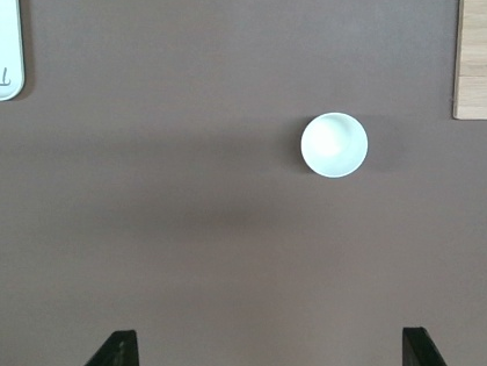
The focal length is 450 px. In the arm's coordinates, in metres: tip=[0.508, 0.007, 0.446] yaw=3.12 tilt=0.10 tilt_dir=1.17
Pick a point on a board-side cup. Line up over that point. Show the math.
Board-side cup: at (334, 145)
Going straight down, the gripper lands at: (299, 147)
Error right in the picture: about 0.045 m
Error up in the picture: about 0.005 m
Picture right, in the arm's axes = (cos(yaw), sin(yaw)) = (cos(3.12), sin(3.12)) = (-1.000, 0.022)
Picture up, in the arm's axes = (-sin(yaw), cos(yaw)) = (-0.022, -1.000)
Move = error right * picture right + error up * picture up = 0.045 * (-1.000, 0.022) + 0.005 * (-0.022, -1.000) = (-0.045, -0.004) m
Goal = tip + move = (0.508, 0.007) + (-0.045, -0.004) = (0.463, 0.003) m
Length of the move = sqrt((-0.045)^2 + (-0.004)^2) = 0.045 m
Lined up to begin with (within 0.02 m)? 0.045 >= 0.02, so no
